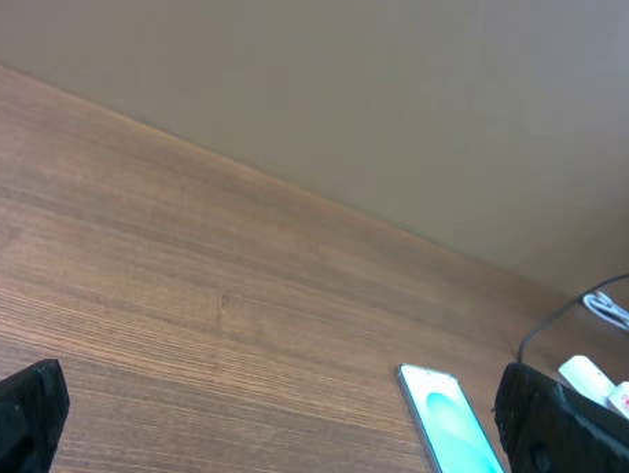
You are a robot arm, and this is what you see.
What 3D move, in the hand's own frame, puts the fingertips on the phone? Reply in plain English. 13.8 cm right, 24.6 cm down and 17.4 cm forward to get there.
